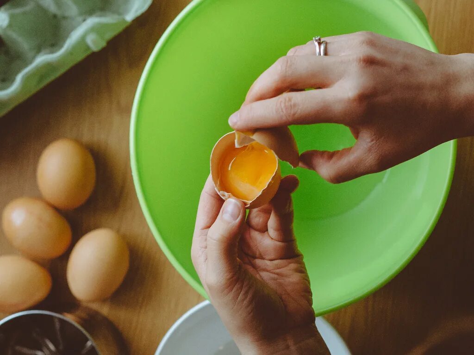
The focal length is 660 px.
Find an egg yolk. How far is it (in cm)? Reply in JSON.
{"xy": [247, 170], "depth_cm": 42.1}
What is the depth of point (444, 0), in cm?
47.4
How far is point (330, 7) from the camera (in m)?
0.45
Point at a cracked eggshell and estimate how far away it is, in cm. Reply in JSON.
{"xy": [216, 176], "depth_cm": 40.6}
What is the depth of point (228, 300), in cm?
36.5
